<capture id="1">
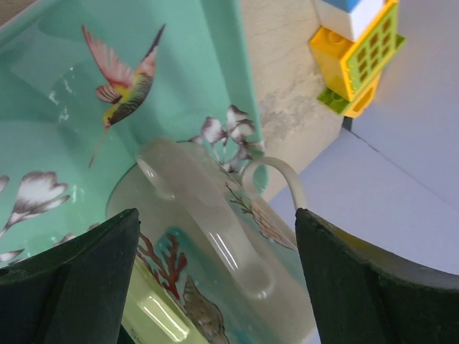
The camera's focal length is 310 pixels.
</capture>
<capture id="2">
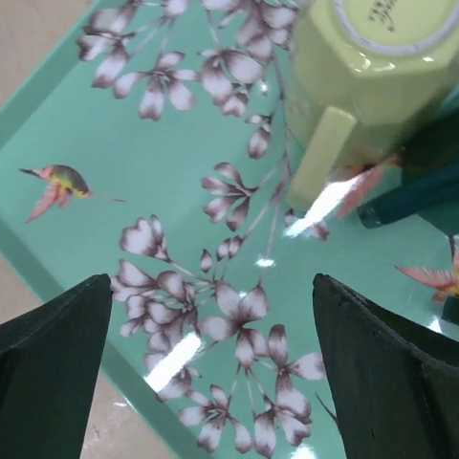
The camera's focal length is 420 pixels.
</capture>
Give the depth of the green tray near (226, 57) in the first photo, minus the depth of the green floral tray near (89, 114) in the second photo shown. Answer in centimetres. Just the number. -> -11.2
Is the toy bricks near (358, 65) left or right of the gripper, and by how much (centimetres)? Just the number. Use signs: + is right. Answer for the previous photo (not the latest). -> +11.9
